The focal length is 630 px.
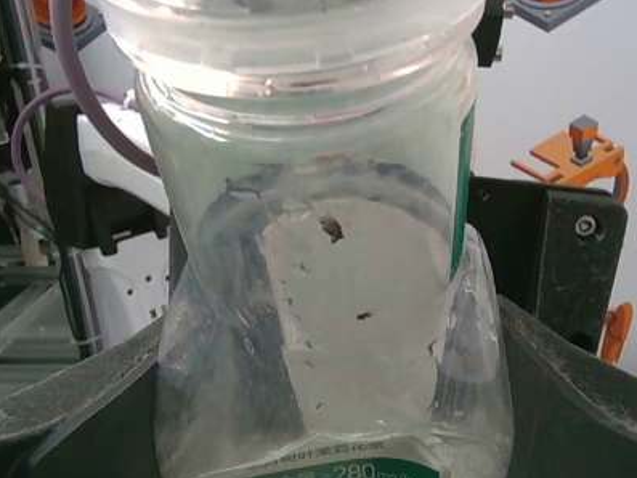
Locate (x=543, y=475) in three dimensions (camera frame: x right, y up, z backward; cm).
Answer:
(3.6, -3.8, -9.9)

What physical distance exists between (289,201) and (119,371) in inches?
1.43

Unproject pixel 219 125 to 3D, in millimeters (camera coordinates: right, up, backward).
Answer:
(-14, 16, -88)

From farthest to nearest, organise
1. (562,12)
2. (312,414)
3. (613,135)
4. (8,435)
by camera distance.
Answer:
(613,135), (562,12), (312,414), (8,435)

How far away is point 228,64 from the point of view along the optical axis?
3.20 inches

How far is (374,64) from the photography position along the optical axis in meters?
0.081

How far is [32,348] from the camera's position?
105.8 cm

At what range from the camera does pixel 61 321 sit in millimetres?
1126

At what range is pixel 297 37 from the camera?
78mm

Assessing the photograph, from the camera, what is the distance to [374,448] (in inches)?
3.86

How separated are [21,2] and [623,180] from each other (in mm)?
758

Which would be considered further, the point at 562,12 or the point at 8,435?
the point at 562,12

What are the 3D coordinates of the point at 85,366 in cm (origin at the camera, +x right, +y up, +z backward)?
(-3.5, -1.9, -9.9)

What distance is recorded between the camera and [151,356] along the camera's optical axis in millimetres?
105

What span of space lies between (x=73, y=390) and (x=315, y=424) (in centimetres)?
3.5

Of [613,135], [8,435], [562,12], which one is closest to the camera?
[8,435]

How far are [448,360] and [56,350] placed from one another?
105.6 cm

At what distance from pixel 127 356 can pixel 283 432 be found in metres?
0.028

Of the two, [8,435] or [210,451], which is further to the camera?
[210,451]

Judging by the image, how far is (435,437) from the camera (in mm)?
100

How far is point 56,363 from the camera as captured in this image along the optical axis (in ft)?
3.322

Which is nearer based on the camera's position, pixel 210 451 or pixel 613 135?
pixel 210 451
